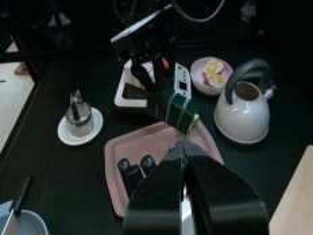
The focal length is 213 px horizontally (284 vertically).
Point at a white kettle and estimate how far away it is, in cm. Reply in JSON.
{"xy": [247, 108], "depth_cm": 42.4}
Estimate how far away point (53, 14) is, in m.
0.675
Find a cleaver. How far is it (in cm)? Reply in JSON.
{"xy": [7, 230], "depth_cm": 27.3}
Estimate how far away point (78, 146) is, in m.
0.439
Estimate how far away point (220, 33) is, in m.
0.721
